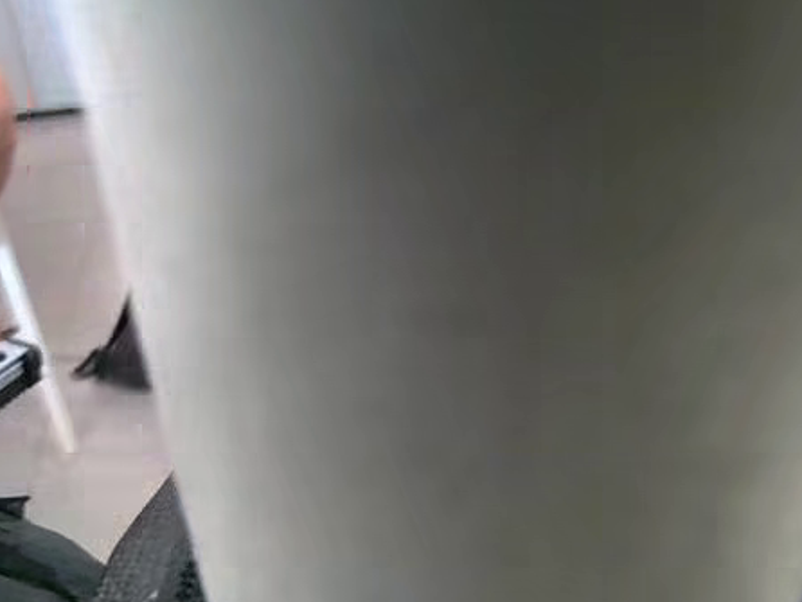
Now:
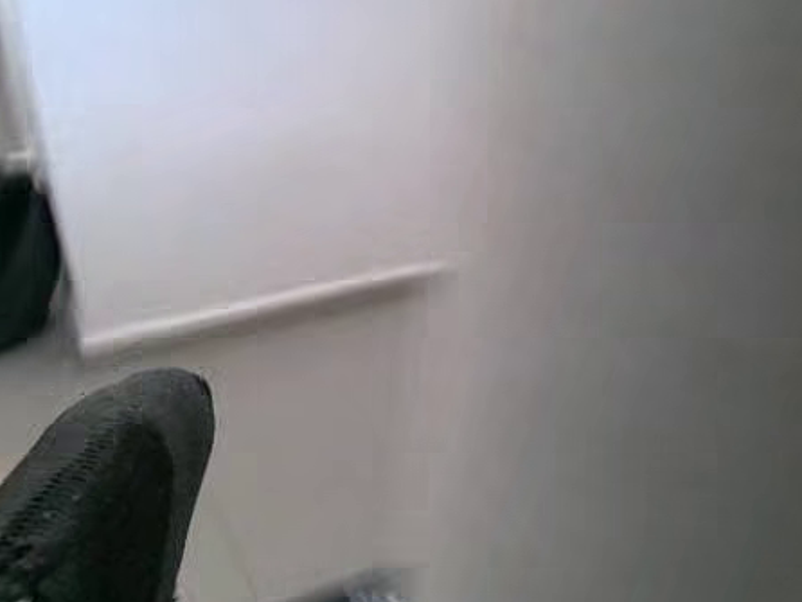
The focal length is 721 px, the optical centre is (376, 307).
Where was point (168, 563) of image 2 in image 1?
on the gripper
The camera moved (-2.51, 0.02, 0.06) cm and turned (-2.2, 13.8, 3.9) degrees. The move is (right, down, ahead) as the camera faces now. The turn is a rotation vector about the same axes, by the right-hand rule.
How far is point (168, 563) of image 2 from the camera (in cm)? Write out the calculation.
Match in image 1: it moves with the camera, so can't triangulate
Depth by eye ≈ 7.9 cm
